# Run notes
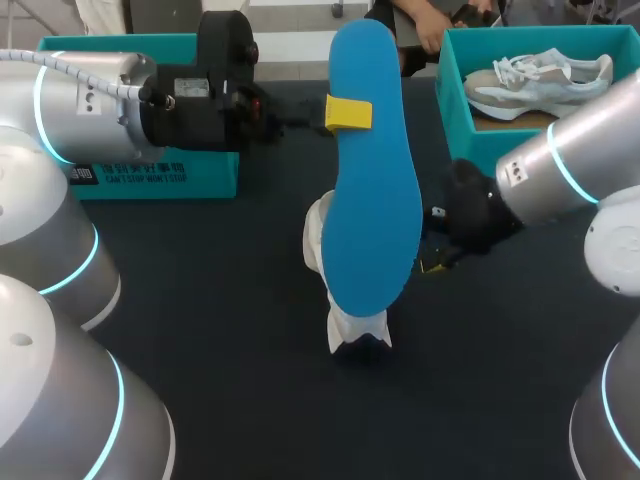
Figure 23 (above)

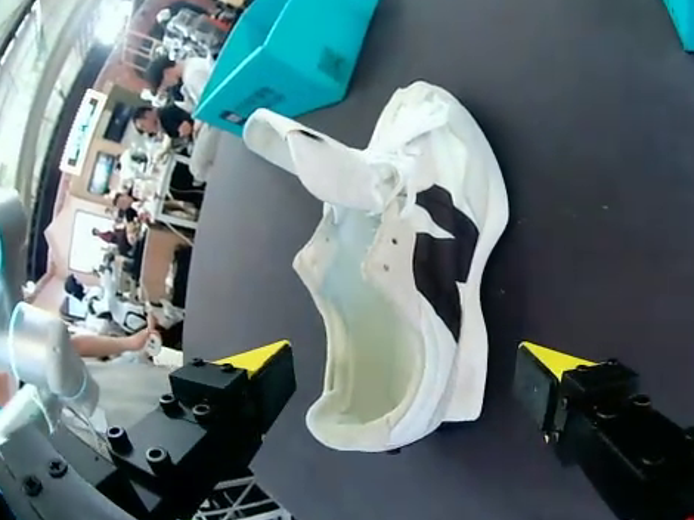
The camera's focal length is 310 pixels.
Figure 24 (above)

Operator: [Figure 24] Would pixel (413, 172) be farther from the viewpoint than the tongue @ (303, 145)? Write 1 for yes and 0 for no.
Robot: 1
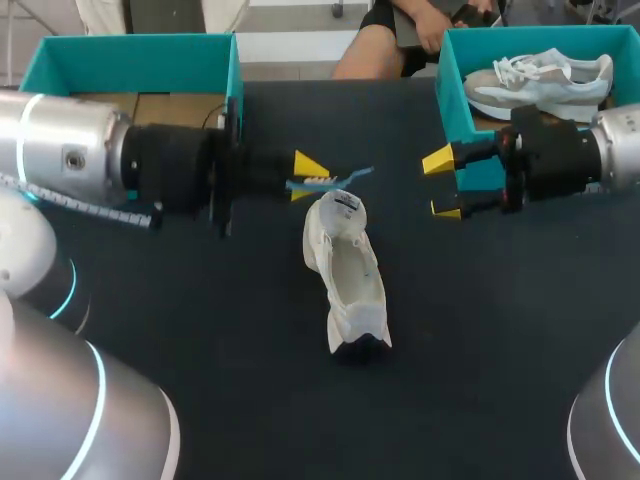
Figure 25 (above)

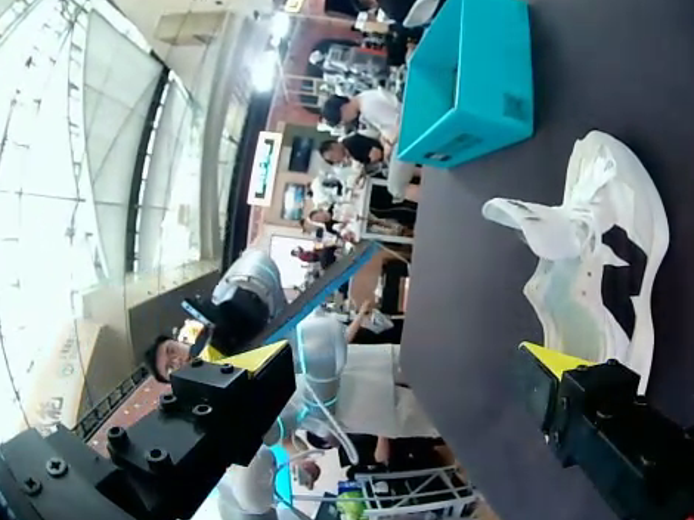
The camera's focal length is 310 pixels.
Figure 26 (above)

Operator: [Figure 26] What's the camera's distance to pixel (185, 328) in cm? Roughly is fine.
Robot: 525 cm
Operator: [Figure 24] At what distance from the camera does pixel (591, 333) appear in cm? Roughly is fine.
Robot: 16 cm
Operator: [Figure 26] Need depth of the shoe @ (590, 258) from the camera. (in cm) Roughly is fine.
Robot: 19 cm
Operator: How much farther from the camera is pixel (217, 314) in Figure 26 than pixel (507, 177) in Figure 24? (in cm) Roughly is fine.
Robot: 10 cm
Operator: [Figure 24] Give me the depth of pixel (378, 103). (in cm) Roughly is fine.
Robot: 34 cm
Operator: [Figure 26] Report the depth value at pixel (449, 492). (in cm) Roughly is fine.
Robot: 164 cm
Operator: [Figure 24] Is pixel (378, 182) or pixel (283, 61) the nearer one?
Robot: Pixel (378, 182)
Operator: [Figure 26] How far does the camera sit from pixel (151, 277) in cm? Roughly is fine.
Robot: 533 cm
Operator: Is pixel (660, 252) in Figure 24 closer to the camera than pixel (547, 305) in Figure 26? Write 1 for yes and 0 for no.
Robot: 1
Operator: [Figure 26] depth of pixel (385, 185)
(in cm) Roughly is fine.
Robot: 271 cm
